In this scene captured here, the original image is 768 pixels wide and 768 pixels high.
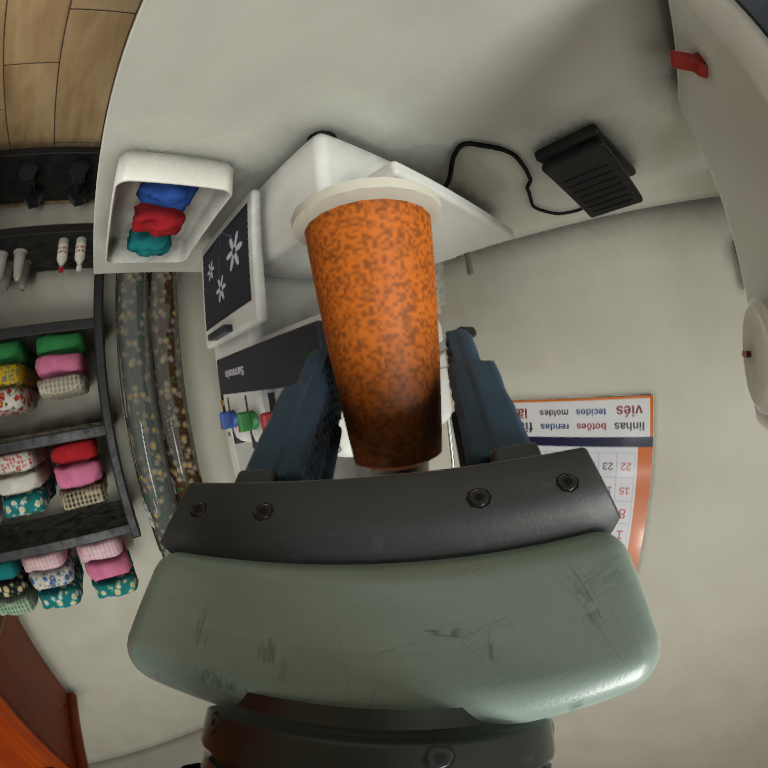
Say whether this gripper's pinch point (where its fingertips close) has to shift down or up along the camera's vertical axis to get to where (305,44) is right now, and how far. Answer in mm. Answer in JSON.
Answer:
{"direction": "up", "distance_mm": 211}

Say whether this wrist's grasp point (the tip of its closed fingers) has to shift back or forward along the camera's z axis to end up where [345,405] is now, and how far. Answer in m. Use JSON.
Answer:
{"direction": "back", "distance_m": 0.032}

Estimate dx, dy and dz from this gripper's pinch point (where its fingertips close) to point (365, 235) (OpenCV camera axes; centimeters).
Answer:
(-1.0, -4.1, -4.9)

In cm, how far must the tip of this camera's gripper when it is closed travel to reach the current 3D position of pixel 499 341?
55.5

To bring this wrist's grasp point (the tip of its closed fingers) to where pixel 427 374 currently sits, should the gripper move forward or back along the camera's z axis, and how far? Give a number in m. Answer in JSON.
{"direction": "back", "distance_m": 0.037}

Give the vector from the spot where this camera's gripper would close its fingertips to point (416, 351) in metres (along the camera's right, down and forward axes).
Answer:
(0.007, -0.003, -0.040)

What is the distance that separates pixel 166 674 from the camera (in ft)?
0.112

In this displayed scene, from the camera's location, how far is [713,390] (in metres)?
0.373

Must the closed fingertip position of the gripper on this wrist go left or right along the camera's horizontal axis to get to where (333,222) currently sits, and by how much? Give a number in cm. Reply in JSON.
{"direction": "left", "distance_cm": 2.1}

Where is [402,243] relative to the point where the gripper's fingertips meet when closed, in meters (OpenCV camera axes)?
(0.003, -0.039, -0.046)

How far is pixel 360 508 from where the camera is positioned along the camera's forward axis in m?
0.062

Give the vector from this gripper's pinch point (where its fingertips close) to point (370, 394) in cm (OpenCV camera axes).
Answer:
(-0.8, 1.2, -4.0)

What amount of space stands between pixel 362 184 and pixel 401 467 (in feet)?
0.318

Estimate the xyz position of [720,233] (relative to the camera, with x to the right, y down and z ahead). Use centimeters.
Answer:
(55.2, -24.7, 32.0)

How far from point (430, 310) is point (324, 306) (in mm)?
38

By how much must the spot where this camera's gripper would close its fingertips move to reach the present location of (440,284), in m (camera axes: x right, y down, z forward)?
(0.078, -0.136, 0.322)

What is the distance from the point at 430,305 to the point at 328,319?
0.119 feet

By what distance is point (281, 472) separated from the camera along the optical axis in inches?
3.45

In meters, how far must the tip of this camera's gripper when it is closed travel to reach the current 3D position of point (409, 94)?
0.229

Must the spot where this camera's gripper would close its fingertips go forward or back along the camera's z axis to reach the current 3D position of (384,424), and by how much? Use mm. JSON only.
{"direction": "back", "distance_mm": 39}
